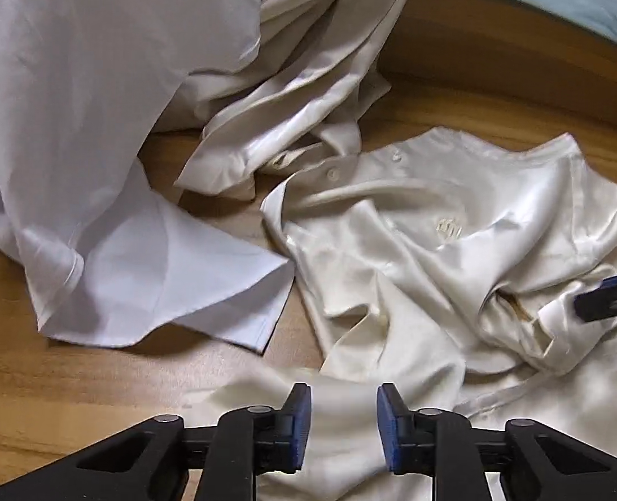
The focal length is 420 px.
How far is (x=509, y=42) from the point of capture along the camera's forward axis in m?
0.444

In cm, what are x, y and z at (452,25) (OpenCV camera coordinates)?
(16.5, -27.3, 43.2)

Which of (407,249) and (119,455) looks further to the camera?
(407,249)

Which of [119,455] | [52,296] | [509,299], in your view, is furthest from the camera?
[509,299]

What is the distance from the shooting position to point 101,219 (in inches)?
11.11

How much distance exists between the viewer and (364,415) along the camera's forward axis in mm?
220

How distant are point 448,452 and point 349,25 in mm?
348

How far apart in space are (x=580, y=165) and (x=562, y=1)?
0.234 meters

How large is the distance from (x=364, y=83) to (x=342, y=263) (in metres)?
0.238

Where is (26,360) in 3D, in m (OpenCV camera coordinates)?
(-0.191, 0.069, 0.228)

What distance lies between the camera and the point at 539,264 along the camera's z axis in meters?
0.300

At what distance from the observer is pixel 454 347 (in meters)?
0.257

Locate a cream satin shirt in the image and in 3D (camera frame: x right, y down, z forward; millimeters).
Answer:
(435, 259), at (88, 6, 283)

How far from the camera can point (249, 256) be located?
290mm

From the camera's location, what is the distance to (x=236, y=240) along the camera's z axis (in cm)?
29.9

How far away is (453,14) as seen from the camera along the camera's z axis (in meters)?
0.420

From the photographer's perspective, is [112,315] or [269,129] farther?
[269,129]

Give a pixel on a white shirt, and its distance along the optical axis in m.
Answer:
(68, 67), 0.193 m

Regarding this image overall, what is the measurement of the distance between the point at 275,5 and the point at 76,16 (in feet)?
0.602

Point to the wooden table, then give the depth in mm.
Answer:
(12, 377), 219 mm
